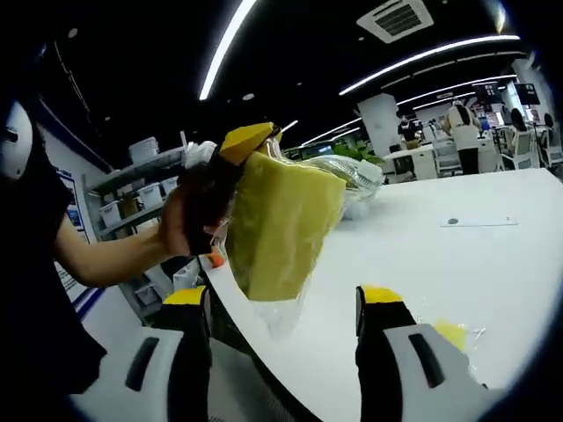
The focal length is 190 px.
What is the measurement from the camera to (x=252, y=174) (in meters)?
0.111

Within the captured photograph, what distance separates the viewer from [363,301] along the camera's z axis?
0.083 meters

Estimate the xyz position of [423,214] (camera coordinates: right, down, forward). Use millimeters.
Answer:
(512, 24, 535)

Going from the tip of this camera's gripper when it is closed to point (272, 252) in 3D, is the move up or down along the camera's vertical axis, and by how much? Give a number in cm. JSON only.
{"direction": "up", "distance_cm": 3.1}

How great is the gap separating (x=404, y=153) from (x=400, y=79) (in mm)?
2737

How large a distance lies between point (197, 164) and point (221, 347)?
1.095ft

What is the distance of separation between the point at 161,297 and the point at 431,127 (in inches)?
258.17

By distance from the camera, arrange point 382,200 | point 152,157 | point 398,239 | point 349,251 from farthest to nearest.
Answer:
point 152,157 → point 382,200 → point 349,251 → point 398,239

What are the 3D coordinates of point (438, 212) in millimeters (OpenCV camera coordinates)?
(551, 17, 486)

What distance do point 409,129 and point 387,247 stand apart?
384.1cm

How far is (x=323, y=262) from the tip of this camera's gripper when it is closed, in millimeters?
441

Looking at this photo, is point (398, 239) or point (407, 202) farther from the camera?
point (407, 202)

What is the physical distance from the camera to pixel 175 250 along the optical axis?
0.208 meters

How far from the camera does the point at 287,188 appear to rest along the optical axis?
0.294ft

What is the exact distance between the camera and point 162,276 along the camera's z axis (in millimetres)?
1123

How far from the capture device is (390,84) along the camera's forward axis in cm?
367.3

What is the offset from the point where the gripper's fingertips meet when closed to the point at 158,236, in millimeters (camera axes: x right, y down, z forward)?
(-182, -15, 83)

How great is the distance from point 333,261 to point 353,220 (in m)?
0.313

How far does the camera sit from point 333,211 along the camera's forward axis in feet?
0.312

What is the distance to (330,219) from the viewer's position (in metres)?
0.096

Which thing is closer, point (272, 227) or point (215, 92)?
point (272, 227)

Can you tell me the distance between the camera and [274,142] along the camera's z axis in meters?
0.136

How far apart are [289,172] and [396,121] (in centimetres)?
578.1

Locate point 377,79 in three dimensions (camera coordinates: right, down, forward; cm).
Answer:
(242.9, -329.1, 345.3)

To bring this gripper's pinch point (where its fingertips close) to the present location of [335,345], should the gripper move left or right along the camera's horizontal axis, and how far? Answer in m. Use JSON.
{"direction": "right", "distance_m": 0.078}

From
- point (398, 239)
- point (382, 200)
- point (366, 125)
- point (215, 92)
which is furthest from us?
point (366, 125)

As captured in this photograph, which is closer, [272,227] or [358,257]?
[272,227]
